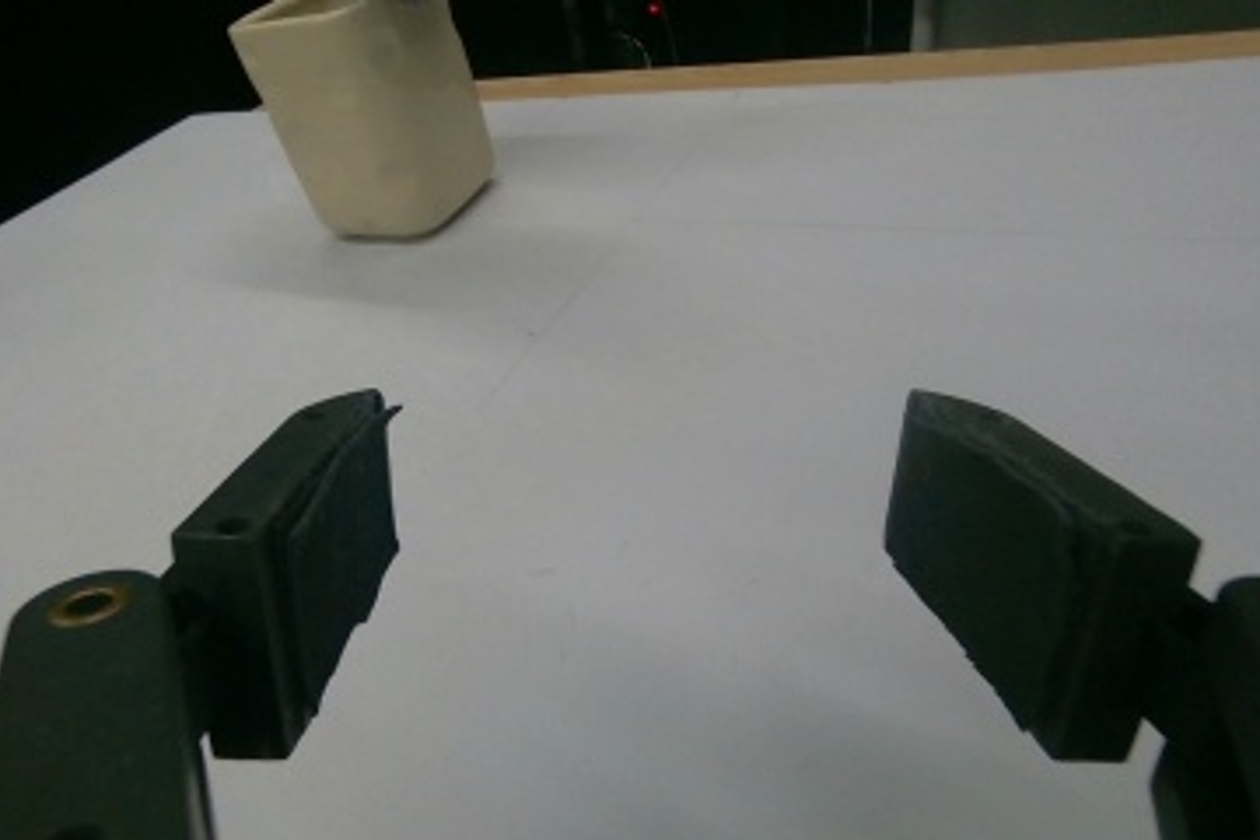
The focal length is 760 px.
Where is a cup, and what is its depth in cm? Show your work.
Pixel: (372, 120)
Edge pixels: (280, 142), (469, 79)
Apparent span = √((469 - 280)² + (142 - 79)²) = 199 px
Physical span ≈ 9.5 cm
Distance from the camera = focal length · physical span / apparent span = 760 · 9.5 / 199 = 36.3 cm
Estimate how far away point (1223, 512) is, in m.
0.177
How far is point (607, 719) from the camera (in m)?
0.173
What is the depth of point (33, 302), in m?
0.436
